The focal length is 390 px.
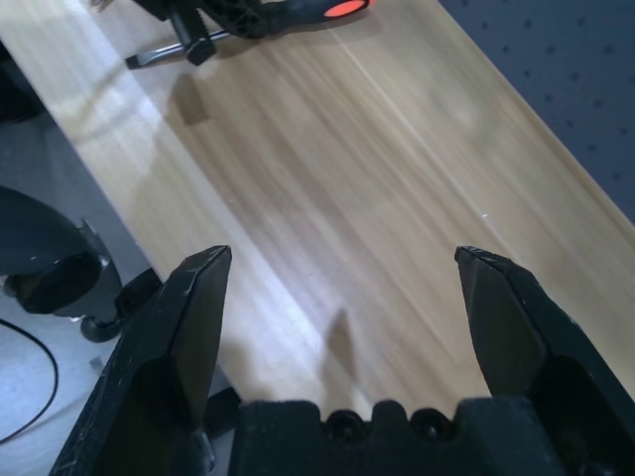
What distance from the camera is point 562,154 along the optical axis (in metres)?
0.289

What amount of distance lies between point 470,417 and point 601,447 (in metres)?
0.027

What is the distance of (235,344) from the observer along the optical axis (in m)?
0.210

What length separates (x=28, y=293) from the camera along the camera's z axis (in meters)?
0.413

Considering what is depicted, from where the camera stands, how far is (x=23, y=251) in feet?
1.162

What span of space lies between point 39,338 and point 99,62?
0.674m

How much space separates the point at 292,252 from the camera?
23.1 cm

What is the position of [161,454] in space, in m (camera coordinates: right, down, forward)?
(-0.031, 0.045, 0.079)

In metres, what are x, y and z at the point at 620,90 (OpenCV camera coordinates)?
(0.193, -0.091, 0.245)

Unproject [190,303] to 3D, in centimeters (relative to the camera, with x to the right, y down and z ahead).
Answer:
(-2.9, 1.6, 9.2)

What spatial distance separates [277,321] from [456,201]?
14.2cm

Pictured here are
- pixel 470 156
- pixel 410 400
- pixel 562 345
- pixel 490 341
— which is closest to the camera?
pixel 562 345

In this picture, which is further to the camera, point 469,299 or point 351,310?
point 351,310

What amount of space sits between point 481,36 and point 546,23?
0.050m

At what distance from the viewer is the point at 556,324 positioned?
3.24 inches

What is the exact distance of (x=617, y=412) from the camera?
0.065 metres

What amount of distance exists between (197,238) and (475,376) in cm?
18.0

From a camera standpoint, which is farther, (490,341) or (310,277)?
(310,277)

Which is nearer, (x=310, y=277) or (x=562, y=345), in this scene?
(x=562, y=345)

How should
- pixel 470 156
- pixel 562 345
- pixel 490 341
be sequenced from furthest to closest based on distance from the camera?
1. pixel 470 156
2. pixel 490 341
3. pixel 562 345

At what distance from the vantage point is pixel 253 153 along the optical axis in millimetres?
246

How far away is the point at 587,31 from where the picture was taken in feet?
0.794

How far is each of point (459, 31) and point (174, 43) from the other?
0.714 ft
